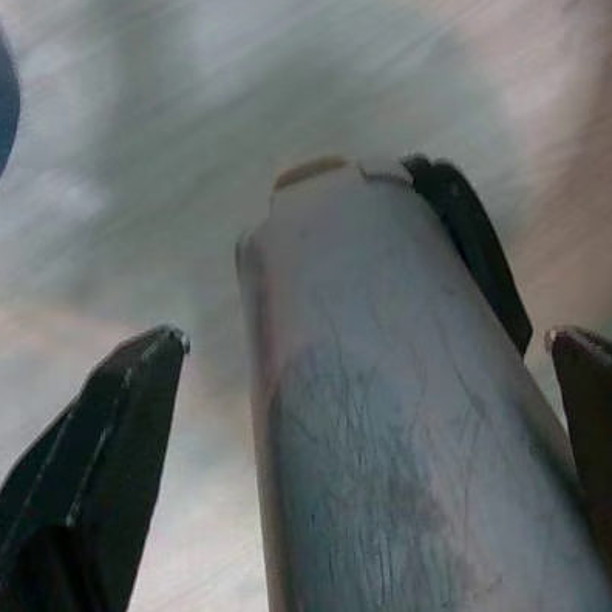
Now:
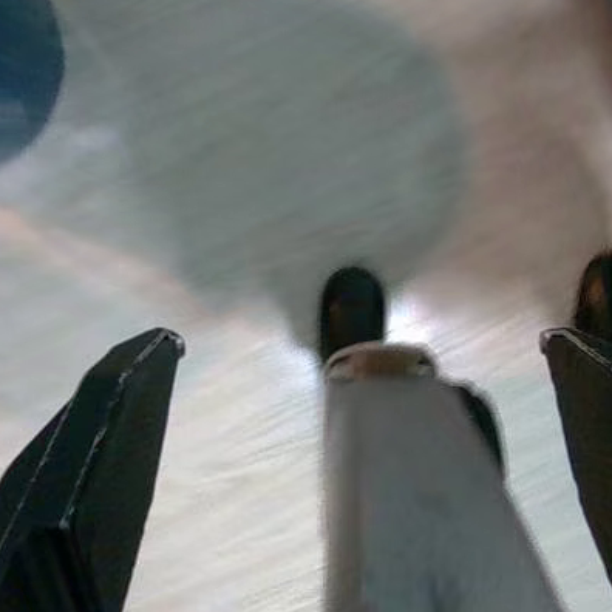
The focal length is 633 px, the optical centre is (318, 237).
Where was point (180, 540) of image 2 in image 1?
out of view
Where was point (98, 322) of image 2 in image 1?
hidden
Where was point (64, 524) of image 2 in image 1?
on the gripper
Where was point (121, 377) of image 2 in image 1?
on the gripper
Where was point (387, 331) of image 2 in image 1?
hidden
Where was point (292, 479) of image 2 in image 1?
hidden
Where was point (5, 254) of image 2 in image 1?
out of view
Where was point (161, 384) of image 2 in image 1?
on the gripper
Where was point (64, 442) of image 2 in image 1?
on the gripper
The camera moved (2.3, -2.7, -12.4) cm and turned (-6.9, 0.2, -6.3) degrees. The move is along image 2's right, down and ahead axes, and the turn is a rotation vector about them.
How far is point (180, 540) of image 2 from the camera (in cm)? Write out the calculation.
Match in image 1: out of view, so can't triangulate
Depth ≈ 65.3 cm
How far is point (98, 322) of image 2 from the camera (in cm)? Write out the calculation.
Match in image 1: hidden, so can't triangulate
Depth ≈ 62.0 cm
